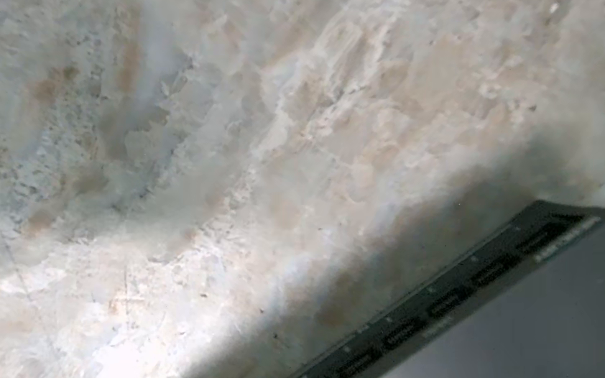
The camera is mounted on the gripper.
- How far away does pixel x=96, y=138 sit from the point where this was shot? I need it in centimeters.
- approximately 11.6 cm
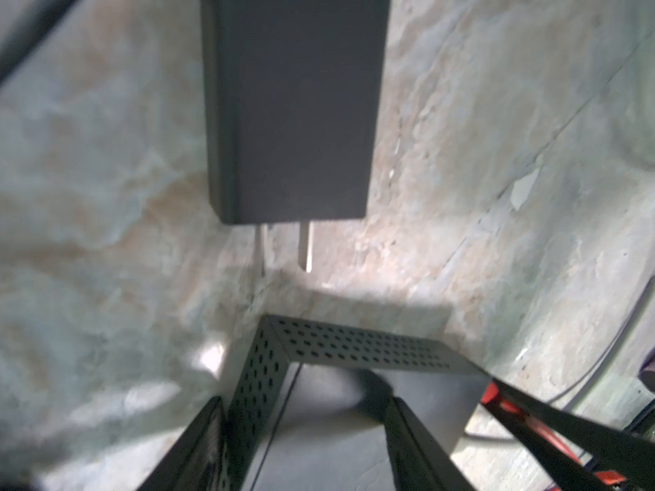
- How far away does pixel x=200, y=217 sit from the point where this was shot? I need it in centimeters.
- approximately 7.2 cm
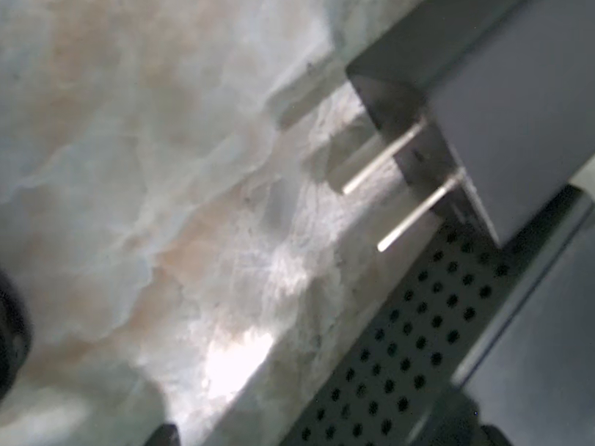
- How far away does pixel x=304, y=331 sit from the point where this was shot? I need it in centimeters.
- approximately 10.7 cm
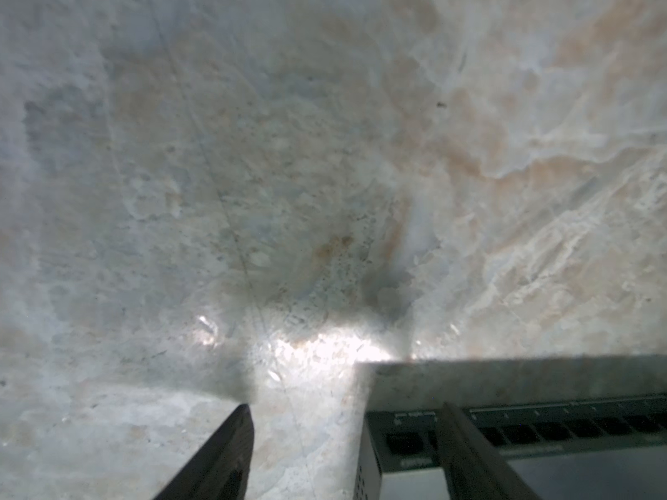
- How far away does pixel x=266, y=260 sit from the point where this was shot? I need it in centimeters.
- approximately 8.6 cm
